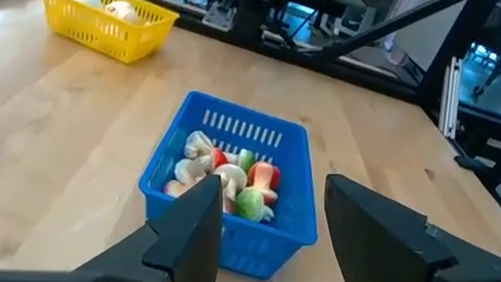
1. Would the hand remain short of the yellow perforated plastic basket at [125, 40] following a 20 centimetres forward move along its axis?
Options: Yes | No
Yes
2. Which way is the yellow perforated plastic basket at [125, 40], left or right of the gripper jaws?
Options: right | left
left
